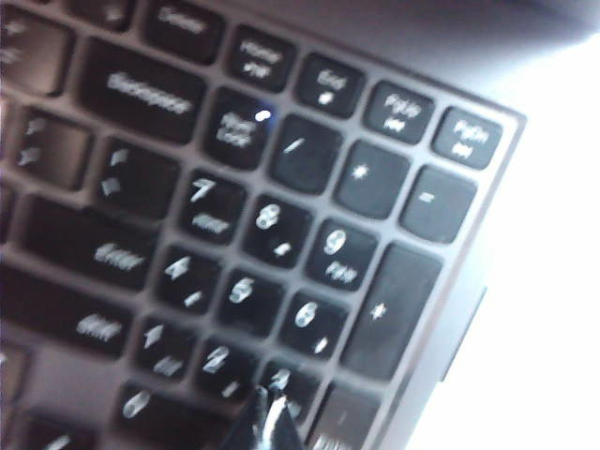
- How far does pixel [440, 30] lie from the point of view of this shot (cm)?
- approx. 8.6 cm
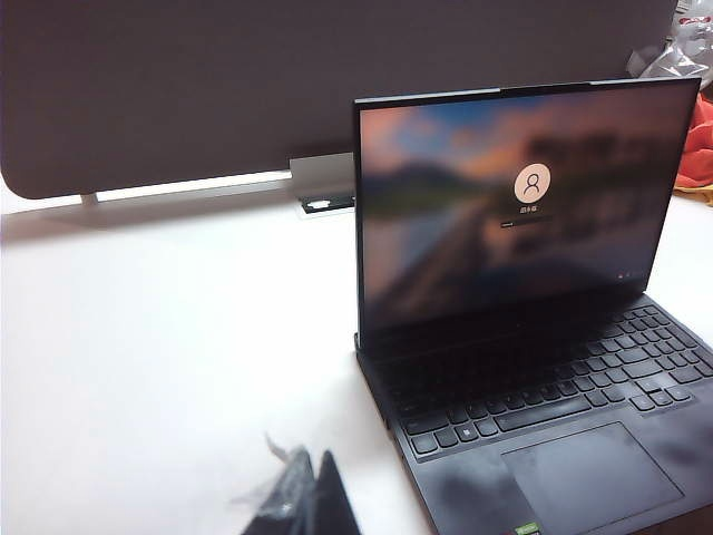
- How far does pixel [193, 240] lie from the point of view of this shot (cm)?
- approx. 72.9 cm
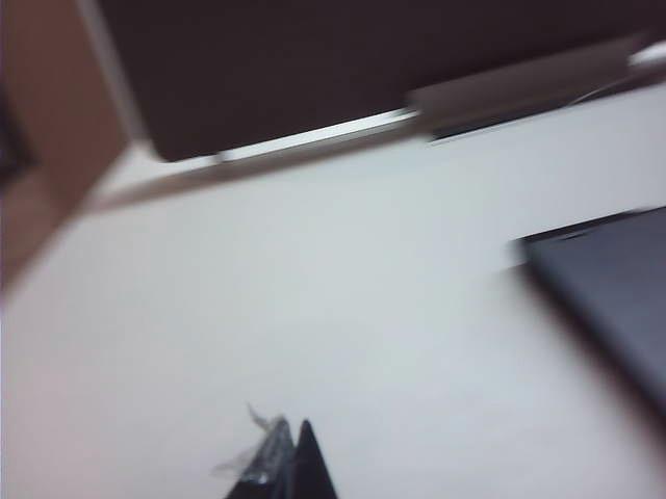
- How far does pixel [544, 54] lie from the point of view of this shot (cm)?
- approx. 75.2 cm
